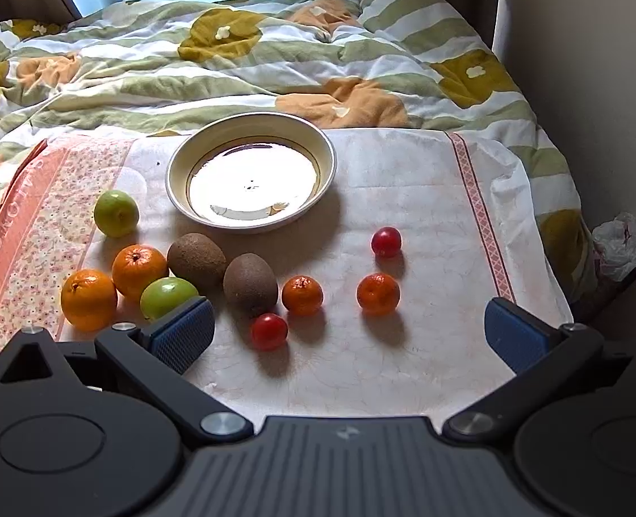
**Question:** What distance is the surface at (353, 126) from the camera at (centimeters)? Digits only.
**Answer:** 84.6

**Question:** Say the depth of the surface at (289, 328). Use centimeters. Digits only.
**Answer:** 39.4

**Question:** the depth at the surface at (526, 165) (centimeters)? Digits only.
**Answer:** 72.8

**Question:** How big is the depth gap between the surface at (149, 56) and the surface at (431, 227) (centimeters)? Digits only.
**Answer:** 58.3

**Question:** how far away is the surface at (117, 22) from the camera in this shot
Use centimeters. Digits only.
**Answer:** 120.6

